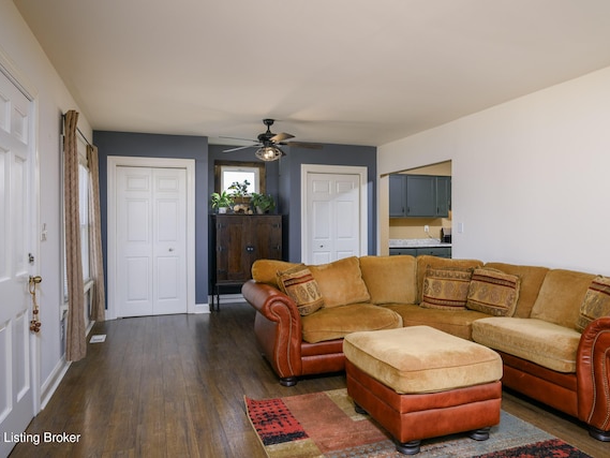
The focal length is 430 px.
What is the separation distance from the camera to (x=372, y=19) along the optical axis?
262 cm

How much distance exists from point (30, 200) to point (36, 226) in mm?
177

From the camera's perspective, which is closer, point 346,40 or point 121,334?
point 346,40

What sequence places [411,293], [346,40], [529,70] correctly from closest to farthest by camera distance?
1. [346,40]
2. [529,70]
3. [411,293]

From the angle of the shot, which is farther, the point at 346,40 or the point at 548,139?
the point at 548,139

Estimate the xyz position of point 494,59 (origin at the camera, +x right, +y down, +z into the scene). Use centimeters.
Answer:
(144, -129, 325)

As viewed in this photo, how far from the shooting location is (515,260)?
4319 mm

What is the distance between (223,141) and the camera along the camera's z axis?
21.4ft

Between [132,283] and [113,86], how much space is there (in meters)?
2.92

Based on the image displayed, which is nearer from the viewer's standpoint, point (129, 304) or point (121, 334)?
point (121, 334)

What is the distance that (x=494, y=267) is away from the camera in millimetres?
4061

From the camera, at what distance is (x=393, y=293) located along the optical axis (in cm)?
429

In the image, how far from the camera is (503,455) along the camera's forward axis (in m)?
2.27

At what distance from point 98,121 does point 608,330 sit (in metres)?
5.38

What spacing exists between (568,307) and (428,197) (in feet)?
14.7

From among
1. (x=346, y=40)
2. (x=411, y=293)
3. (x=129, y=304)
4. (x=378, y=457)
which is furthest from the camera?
(x=129, y=304)

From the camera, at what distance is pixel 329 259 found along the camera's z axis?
6.74 metres

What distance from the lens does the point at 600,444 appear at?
7.98 feet

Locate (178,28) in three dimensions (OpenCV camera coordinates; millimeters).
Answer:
(-806, -1277, 2724)

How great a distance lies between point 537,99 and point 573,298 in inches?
76.0

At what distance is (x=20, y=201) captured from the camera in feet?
8.54

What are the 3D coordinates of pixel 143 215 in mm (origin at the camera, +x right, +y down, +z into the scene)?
(-2231, -192, 5892)

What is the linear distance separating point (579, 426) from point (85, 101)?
494cm
